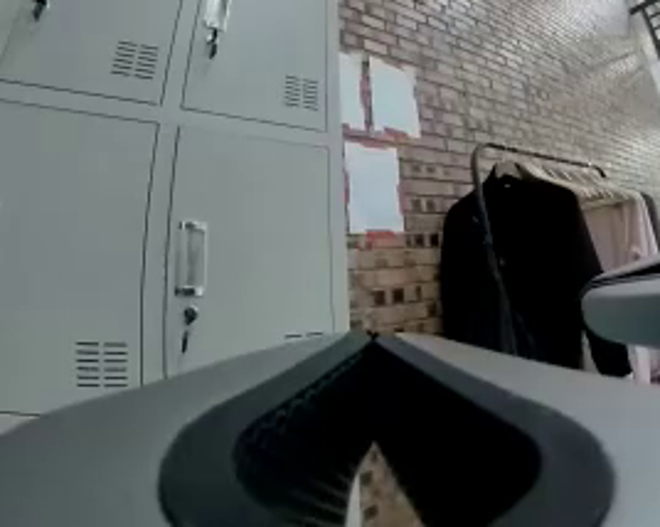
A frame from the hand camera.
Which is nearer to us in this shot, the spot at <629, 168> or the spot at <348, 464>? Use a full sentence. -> Checking the spot at <629, 168> against the spot at <348, 464>, the one with less depth is the spot at <348, 464>.
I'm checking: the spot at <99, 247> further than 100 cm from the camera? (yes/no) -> No.
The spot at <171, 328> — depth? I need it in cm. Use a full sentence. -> The z-distance from the camera to the spot at <171, 328> is 52.4 cm.
